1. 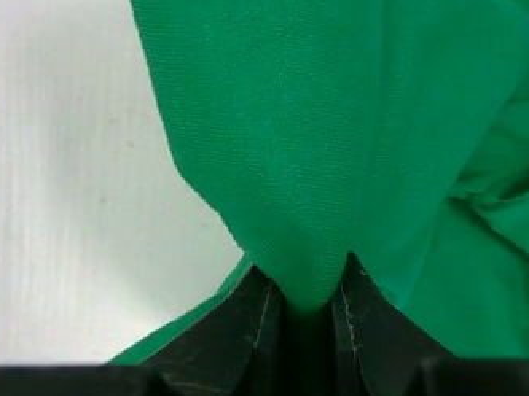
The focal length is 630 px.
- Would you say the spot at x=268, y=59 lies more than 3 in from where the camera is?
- yes
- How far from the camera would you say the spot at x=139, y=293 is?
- 10.7 in
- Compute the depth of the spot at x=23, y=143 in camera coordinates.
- 9.8 in
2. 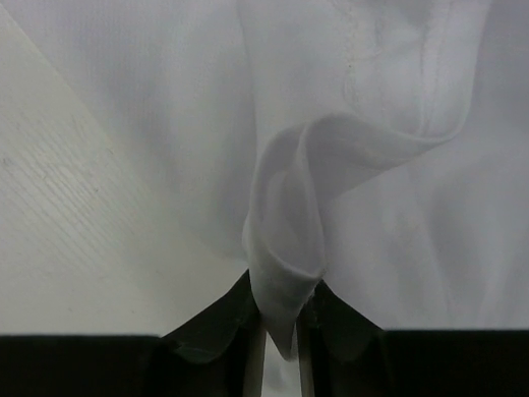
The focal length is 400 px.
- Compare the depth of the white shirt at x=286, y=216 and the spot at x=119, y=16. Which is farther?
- the white shirt at x=286, y=216
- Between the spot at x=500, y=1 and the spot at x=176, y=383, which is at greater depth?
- the spot at x=500, y=1
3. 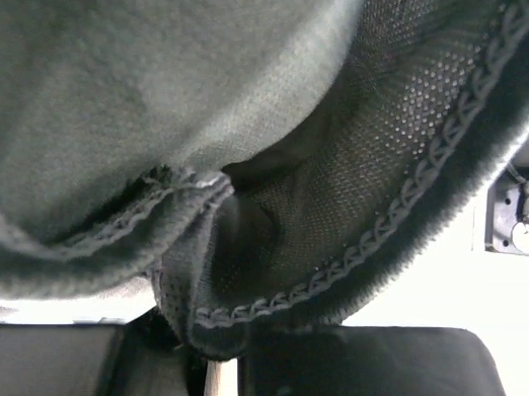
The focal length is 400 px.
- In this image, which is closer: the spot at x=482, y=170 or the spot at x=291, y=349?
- the spot at x=291, y=349
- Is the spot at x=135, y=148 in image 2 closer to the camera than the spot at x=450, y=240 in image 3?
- yes
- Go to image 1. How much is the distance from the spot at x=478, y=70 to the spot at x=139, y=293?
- 6.4 in
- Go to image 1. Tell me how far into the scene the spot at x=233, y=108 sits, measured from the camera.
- 4.6 in
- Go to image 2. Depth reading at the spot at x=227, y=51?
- 5.0 in
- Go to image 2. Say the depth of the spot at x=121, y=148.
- 5.7 in
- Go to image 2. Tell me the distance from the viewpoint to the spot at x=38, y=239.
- 6.6 in
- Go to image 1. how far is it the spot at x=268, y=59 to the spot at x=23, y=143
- 6.4 in
